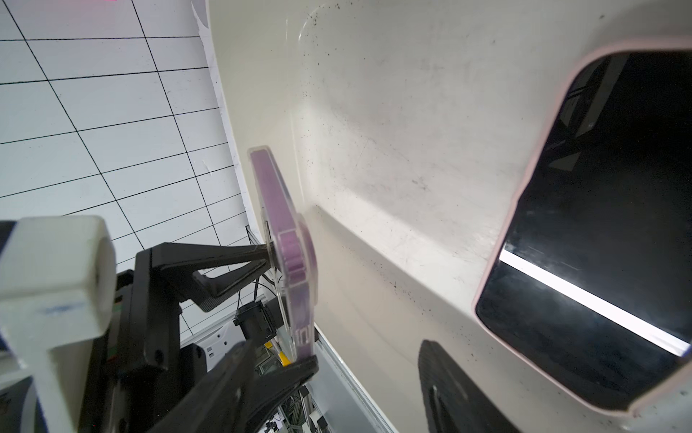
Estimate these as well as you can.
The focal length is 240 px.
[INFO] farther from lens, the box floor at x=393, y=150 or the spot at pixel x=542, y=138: The box floor at x=393, y=150.
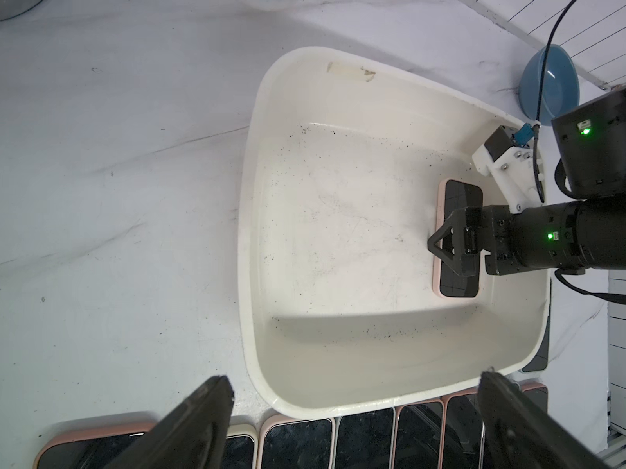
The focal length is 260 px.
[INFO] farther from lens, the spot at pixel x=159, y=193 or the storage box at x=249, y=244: The spot at pixel x=159, y=193.
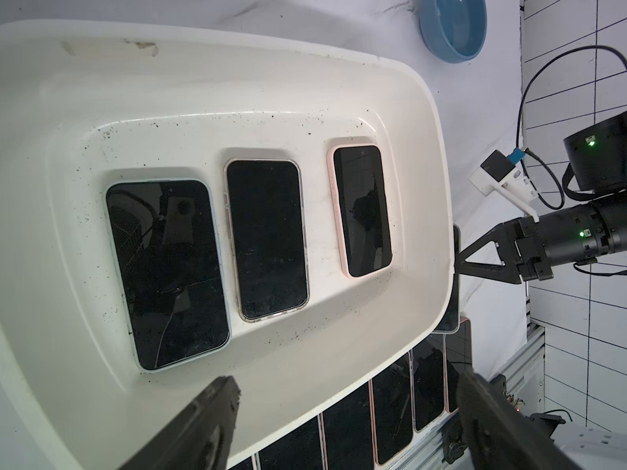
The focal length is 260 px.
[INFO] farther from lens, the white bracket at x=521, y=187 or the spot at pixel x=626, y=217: The white bracket at x=521, y=187.
